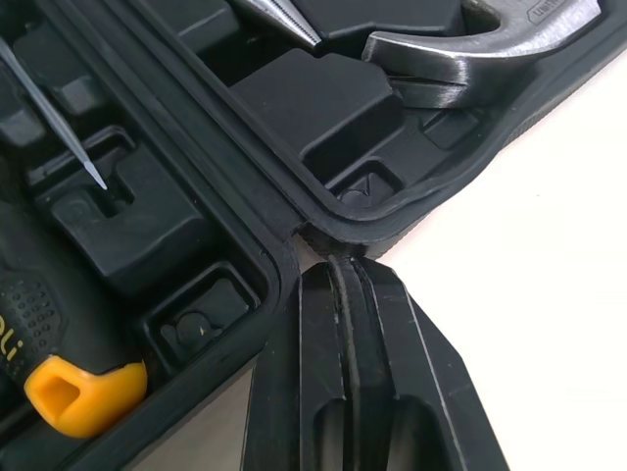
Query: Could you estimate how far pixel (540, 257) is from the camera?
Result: Approximately 13.3 cm.
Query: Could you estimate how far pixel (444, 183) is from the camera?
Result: Approximately 10.5 cm.
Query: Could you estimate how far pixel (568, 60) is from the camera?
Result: Approximately 11.9 cm.
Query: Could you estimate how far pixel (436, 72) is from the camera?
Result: Approximately 12.1 cm.
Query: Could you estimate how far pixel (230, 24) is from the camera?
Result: Approximately 12.7 cm.
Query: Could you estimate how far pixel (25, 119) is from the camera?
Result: Approximately 11.4 cm.
